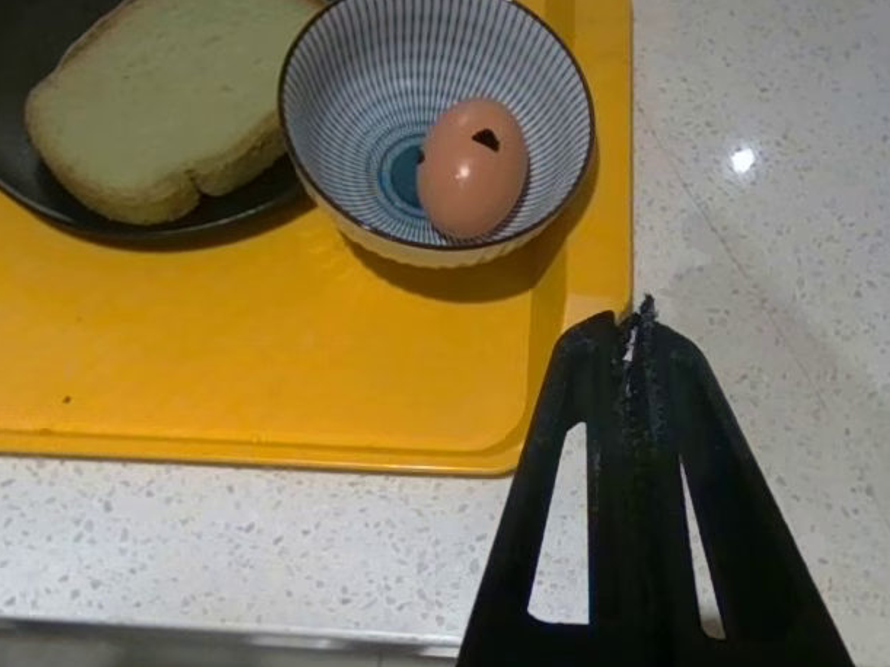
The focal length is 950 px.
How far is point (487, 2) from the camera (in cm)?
36.2
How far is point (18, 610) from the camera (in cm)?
34.5
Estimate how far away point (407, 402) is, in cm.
37.5
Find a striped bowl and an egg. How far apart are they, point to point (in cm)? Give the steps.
Striped bowl: at (415, 45), depth: about 36.9 cm
Egg: at (474, 165), depth: about 34.4 cm
Offset across the image: about 5.8 cm
Depth offset = 36.9 - 34.4 = 2.5 cm
Distance = sqrt(offset across the image^2 + depth offset^2) = sqrt(5.8^2 + 2.5^2) = 6.3 cm
